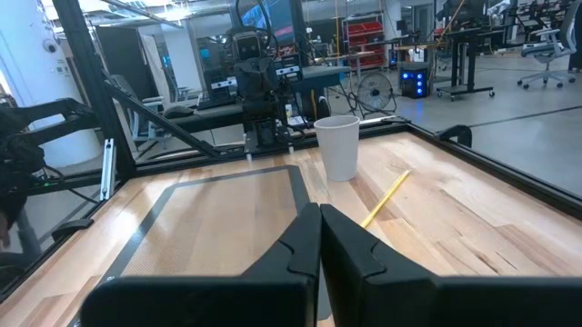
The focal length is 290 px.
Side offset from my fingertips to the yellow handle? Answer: Right: 0.120 m
